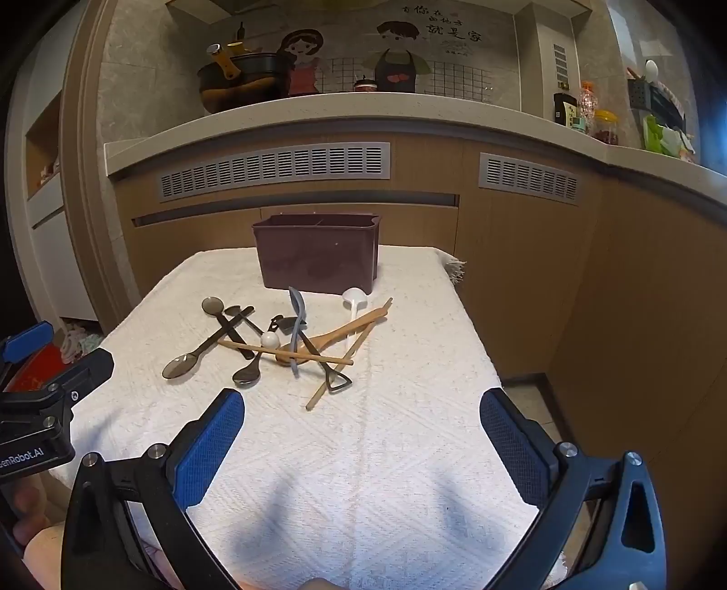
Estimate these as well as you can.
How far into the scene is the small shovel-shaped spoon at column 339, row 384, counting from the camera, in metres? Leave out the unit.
0.261
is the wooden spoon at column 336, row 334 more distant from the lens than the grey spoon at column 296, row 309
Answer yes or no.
no
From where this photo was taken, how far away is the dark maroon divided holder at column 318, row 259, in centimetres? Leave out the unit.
38.8
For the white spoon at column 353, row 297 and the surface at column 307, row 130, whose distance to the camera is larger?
surface at column 307, row 130
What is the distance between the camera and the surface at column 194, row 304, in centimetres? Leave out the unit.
39.0
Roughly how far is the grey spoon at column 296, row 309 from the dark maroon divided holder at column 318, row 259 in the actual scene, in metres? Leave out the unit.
0.080
